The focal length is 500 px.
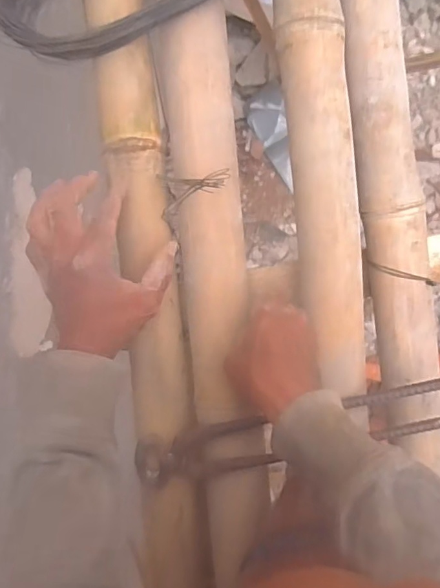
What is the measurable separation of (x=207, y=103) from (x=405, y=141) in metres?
0.190

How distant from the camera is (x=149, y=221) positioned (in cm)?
46.9

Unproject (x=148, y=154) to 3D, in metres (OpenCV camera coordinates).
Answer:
(-0.068, -0.132, 0.462)

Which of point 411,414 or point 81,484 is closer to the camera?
point 81,484

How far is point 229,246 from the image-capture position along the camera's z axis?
47.1 centimetres

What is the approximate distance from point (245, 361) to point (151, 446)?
5.58 inches

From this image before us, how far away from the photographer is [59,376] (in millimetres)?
415

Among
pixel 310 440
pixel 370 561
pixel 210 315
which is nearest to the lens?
pixel 370 561

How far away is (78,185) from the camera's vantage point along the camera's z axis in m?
0.430

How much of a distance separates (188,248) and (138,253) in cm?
4.8

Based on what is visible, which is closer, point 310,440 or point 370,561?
point 370,561

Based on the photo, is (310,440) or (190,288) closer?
(310,440)

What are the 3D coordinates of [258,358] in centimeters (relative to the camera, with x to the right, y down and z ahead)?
(3.3, 5.2, 41.9)

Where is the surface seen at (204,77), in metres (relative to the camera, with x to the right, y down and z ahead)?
(-0.014, -0.198, 0.442)

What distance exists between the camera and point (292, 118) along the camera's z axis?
0.447 metres

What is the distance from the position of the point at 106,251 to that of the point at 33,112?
69.8 cm

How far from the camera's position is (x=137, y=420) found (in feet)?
1.617

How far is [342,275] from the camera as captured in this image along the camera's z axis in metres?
0.454

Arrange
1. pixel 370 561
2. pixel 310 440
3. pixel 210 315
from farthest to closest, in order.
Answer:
pixel 210 315 → pixel 310 440 → pixel 370 561

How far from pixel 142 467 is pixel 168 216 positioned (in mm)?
240

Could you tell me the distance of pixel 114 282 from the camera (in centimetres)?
42.2

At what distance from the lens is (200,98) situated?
44.3 centimetres

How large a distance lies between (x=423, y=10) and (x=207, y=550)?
89.14 inches
